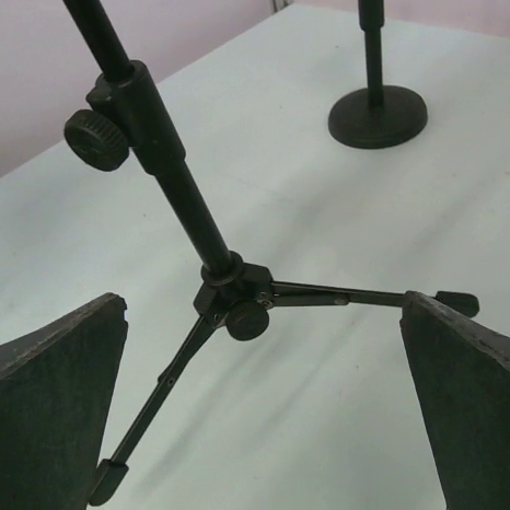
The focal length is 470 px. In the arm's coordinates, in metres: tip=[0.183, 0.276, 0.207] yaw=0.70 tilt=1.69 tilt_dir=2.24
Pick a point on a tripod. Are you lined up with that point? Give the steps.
Tripod: pixel (123, 124)
Where the gripper would land if lowered straight down: (341, 505)
Offset right in the picture ≈ -0.039 m
Offset up in the picture ≈ 0.054 m
Picture right, in the arm's axes = (cos(yaw), sin(yaw)) = (cos(0.70), sin(0.70)) = (0.765, 0.644)
Picture up, in the arm's axes = (-sin(yaw), cos(yaw)) = (-0.644, 0.765)
Move = offset right * picture right + offset up * picture up = -0.039 * (0.765, 0.644) + 0.054 * (-0.644, 0.765) = (-0.065, 0.016) m
Goal = tip + move = (0.183, 0.276) + (-0.065, 0.016) = (0.118, 0.292) m
Length of the move = sqrt((-0.065)^2 + 0.016^2) = 0.067 m
Lined up (within 0.02 m)? 0.067 >= 0.02, so no
